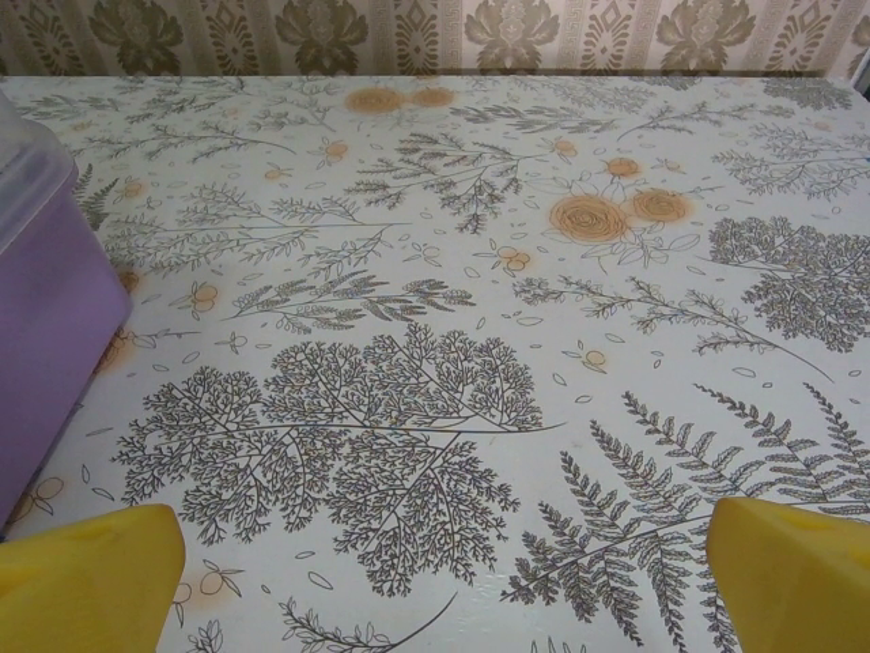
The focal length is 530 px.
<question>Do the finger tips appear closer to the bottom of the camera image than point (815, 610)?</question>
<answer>No.</answer>
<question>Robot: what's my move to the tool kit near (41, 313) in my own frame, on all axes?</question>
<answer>To get to the tool kit near (41, 313): 13 centimeters left, 0 centimeters up and 9 centimeters forward.</answer>
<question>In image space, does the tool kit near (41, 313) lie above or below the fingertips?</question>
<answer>In the photo, the tool kit near (41, 313) is above the fingertips.</answer>
